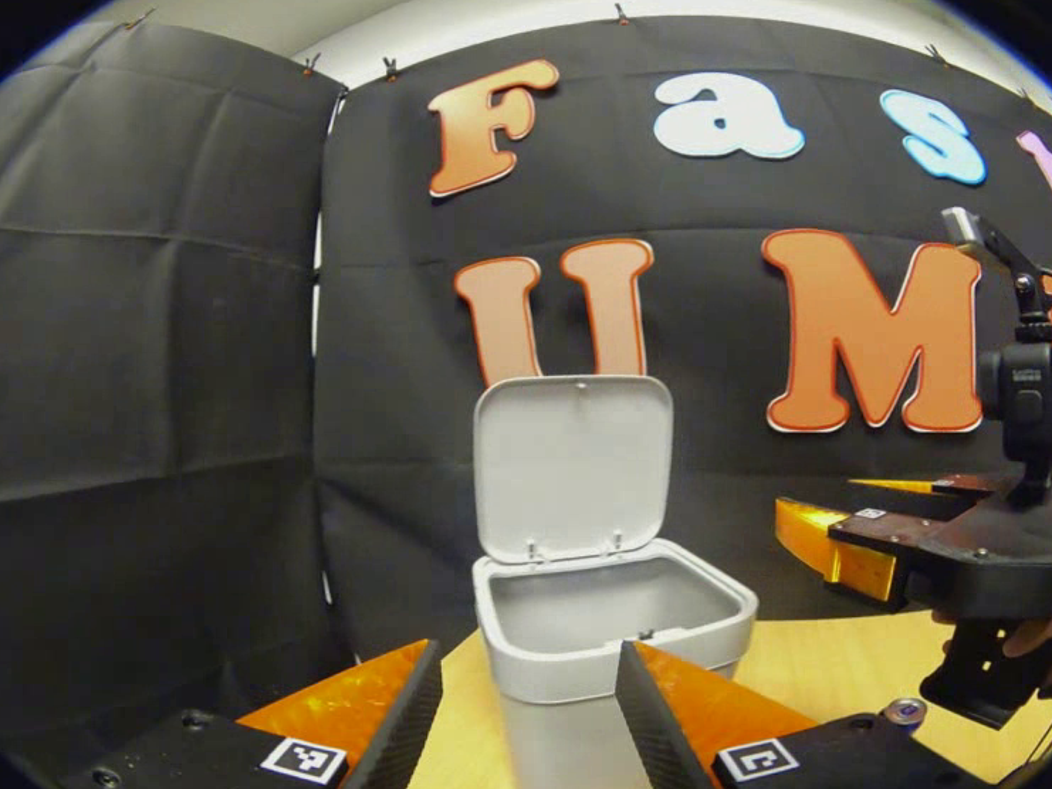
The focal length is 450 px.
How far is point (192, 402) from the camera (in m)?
0.590
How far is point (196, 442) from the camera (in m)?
0.600
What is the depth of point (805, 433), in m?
0.581
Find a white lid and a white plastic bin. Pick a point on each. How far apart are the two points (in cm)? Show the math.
White lid: at (570, 432), depth: about 47.3 cm
White plastic bin: at (588, 583), depth: about 50.4 cm
Offset in the image plane: about 20.6 cm
Depth offset = 50.4 - 47.3 = 3.1 cm
Distance = sqrt(offset in the image plane^2 + depth offset^2) = sqrt(20.6^2 + 3.1^2) = 20.8 cm
